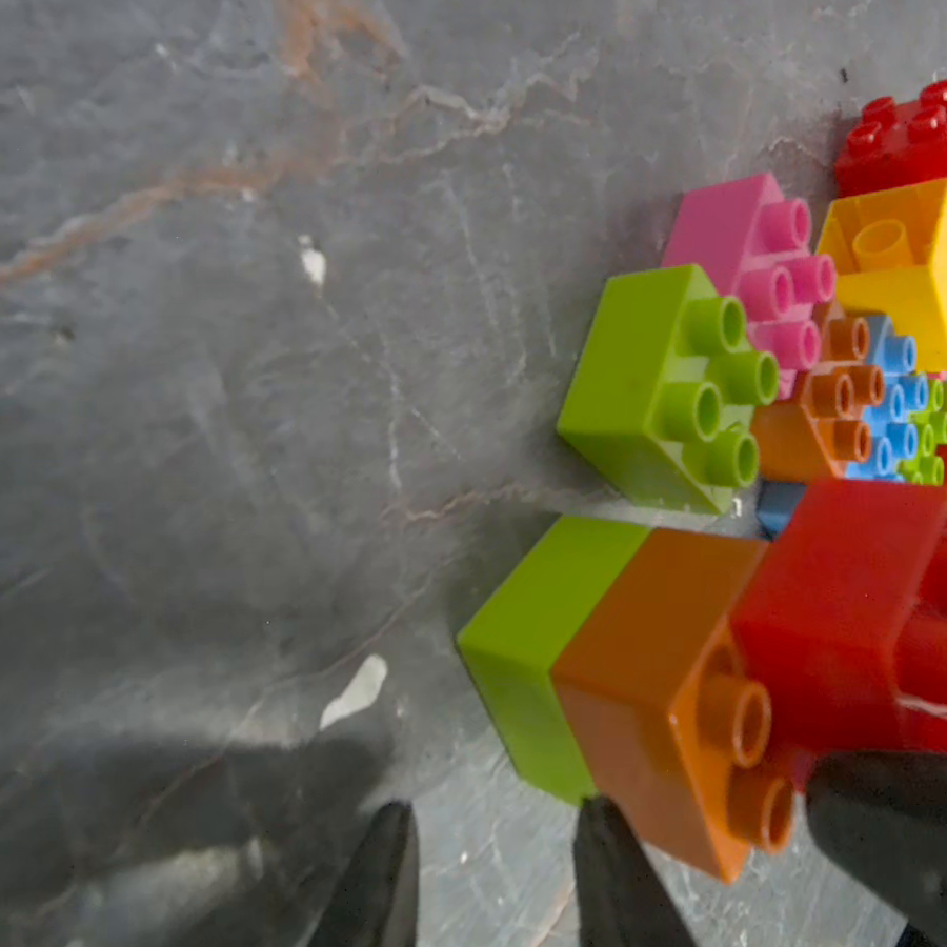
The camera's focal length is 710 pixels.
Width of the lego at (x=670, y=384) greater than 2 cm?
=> yes
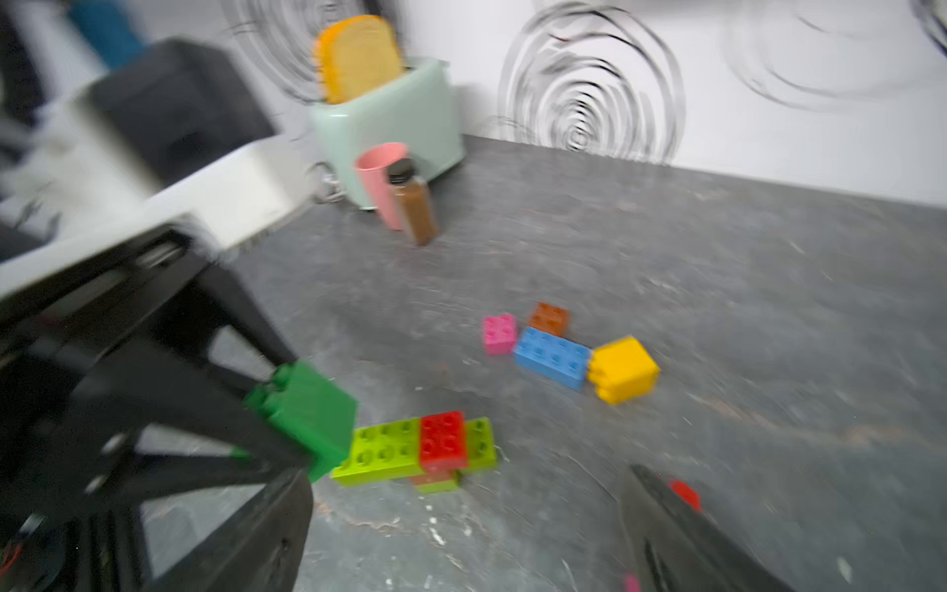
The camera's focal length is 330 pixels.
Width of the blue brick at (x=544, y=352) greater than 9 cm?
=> no
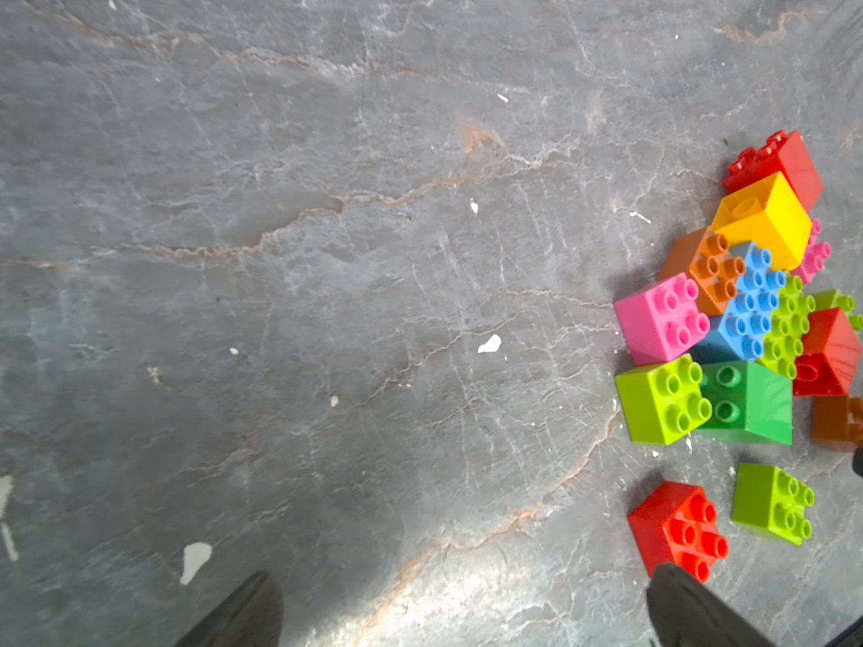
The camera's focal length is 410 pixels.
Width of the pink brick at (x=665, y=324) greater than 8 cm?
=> no
